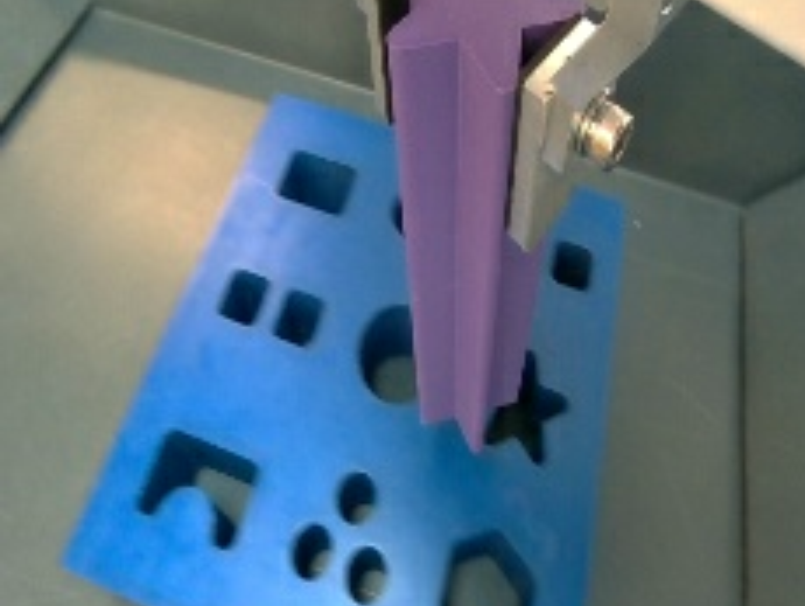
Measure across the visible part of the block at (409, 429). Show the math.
Real size ≈ 23.0 cm
Edge pixels: (160, 347), (595, 490)
Size in the image = √((595 - 160)² + (490 - 347)²) = 458 px
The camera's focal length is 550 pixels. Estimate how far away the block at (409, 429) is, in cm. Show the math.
Depth = focal length · real size / size in the image = 550 · 23.0 / 458 = 27.6 cm
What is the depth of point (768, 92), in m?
0.338
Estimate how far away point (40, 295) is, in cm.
35.3
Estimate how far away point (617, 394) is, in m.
0.336
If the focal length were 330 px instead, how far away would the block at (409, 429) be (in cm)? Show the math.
Depth = focal length · real size / size in the image = 330 · 23.0 / 458 = 16.6 cm
